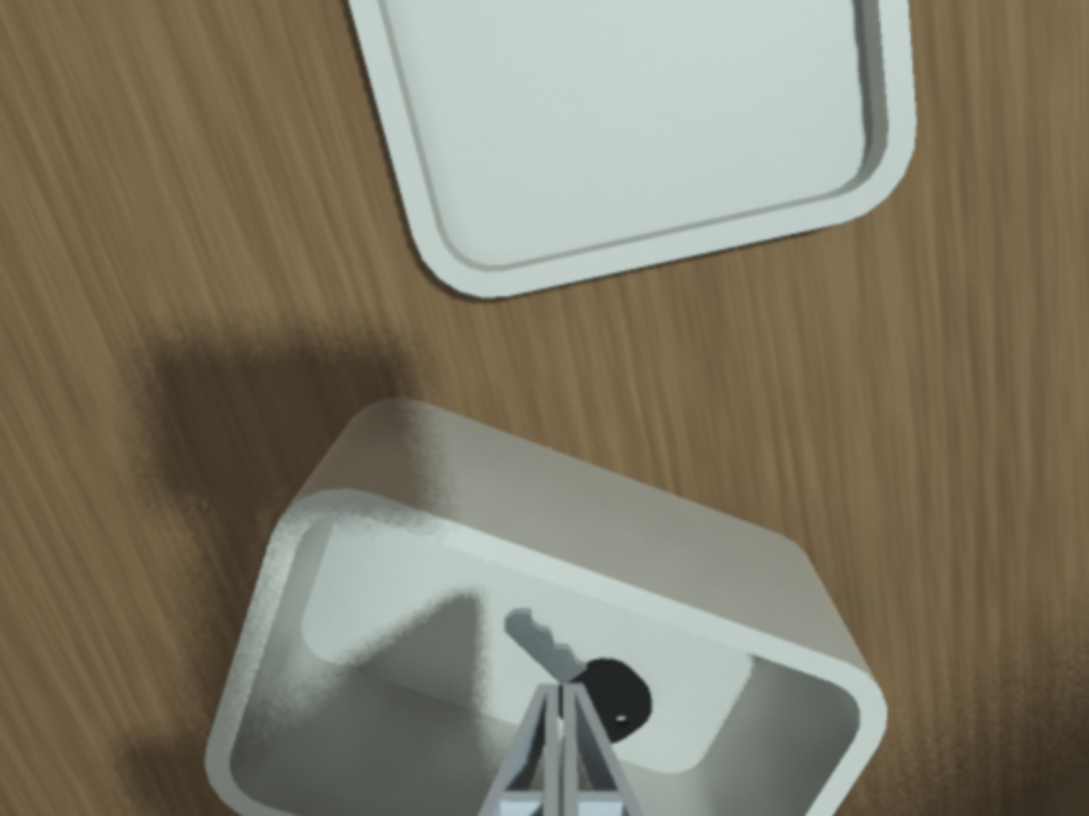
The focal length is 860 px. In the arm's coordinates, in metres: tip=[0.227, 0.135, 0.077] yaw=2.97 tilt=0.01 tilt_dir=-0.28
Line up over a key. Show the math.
Key: pixel (599, 677)
Spot straight below the gripper: (562, 579)
Gap right in the image ~ 0.010 m
Gap up in the image ~ -0.057 m
Image right, in the arm's axes = (cos(yaw), sin(yaw)) = (cos(2.97), sin(2.97)) = (-0.985, 0.171)
Image up, in the arm's axes = (-sin(yaw), cos(yaw)) = (-0.171, -0.985)
Move = gap right * image right + gap up * image up = 0.010 * (-0.985, 0.171) + (-0.057) * (-0.171, -0.985) = (0.000, 0.058) m
New position = tip + move = (0.227, 0.135) + (0.000, 0.058) = (0.227, 0.193) m
Distance to move = sqrt(0.000**2 + 0.058**2) = 0.058 m
Lined up to begin with (within 0.02 m)? 0.058 >= 0.02, so no
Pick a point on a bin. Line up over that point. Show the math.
Bin: pixel (452, 687)
Spot straight below the gripper: (562, 579)
Gap right in the image ~ -0.030 m
Gap up in the image ~ -0.064 m
Image right, in the arm's axes = (cos(yaw), sin(yaw)) = (cos(2.97), sin(2.97)) = (-0.985, 0.171)
Image up, in the arm's axes = (-sin(yaw), cos(yaw)) = (-0.171, -0.985)
Move = gap right * image right + gap up * image up = -0.030 * (-0.985, 0.171) + (-0.064) * (-0.171, -0.985) = (0.040, 0.058) m
New position = tip + move = (0.227, 0.135) + (0.040, 0.058) = (0.267, 0.193) m
Distance to move = sqrt(0.040**2 + 0.058**2) = 0.070 m
Lined up to begin with (within 0.02 m)? 0.070 >= 0.02, so no
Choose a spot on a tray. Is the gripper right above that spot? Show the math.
Tray: pixel (630, 108)
Spot straight below the gripper: (562, 579)
Gap right in the image ~ 0.014 m
Gap up in the image ~ 0.084 m
Image right, in the arm's axes = (cos(yaw), sin(yaw)) = (cos(2.97), sin(2.97)) = (-0.985, 0.171)
Image up, in the arm's axes = (-sin(yaw), cos(yaw)) = (-0.171, -0.985)
Move = gap right * image right + gap up * image up = 0.014 * (-0.985, 0.171) + 0.084 * (-0.171, -0.985) = (-0.028, -0.080) m
New position = tip + move = (0.227, 0.135) + (-0.028, -0.080) = (0.199, 0.055) m
Distance to move = sqrt((-0.028)**2 + (-0.080)**2) = 0.085 m
Lined up (within 0.02 m)? 0.085 >= 0.02, so no
